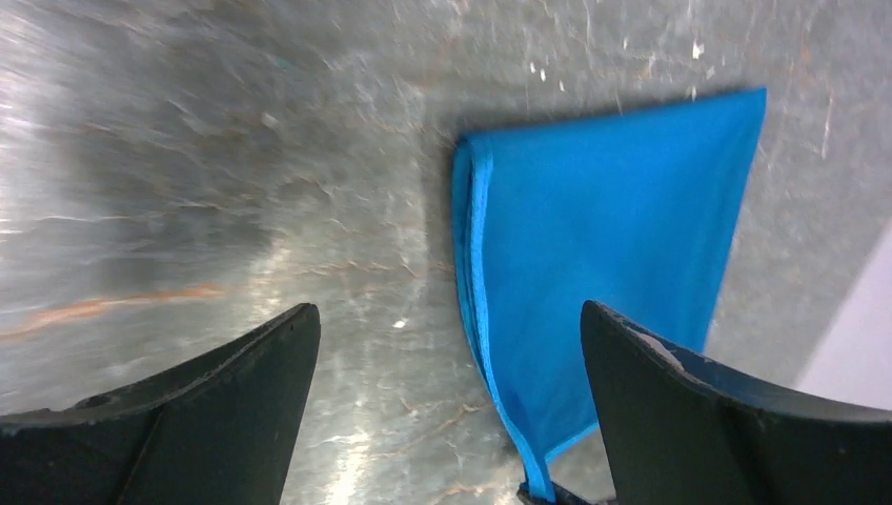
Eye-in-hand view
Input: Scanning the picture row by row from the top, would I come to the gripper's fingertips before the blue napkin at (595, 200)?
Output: No.
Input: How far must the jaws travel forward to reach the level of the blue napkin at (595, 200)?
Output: Approx. 99 mm.
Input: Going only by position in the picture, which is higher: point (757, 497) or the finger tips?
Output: The finger tips.
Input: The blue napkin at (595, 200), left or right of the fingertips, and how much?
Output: Right 80 mm.
